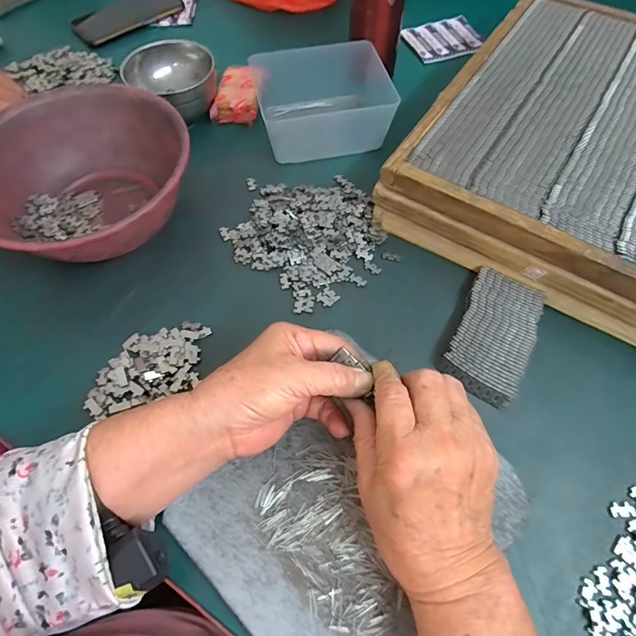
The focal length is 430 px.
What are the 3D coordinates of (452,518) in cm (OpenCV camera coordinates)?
(7.4, 10.9, 23.2)

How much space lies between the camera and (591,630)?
0.283 metres

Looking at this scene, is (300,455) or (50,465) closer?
(50,465)

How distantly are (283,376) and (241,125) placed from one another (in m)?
0.403

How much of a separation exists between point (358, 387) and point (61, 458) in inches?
7.42

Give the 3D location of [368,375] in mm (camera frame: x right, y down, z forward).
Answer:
(34, 39, 290)

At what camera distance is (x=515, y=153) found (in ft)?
1.312

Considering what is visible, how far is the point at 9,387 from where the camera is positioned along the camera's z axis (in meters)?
0.379

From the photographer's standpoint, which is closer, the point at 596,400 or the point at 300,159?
the point at 596,400

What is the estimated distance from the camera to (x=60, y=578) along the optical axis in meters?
0.241

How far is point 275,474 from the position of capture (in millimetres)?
326

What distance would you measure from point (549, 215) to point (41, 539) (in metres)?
0.431

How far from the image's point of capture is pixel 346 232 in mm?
446

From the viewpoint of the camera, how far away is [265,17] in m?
0.662

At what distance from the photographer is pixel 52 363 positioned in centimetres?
39.1

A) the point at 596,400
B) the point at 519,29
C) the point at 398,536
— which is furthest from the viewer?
the point at 519,29

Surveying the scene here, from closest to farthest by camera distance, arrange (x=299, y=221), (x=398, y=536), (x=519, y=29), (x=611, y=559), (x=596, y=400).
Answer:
(x=398, y=536), (x=611, y=559), (x=596, y=400), (x=299, y=221), (x=519, y=29)

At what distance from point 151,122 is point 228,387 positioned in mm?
347

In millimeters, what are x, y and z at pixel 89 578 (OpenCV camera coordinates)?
(-128, 145, 237)

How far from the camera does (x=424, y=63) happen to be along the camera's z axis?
0.612m

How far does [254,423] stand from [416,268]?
249 mm

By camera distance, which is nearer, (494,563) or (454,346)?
(494,563)

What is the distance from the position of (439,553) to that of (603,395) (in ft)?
0.786
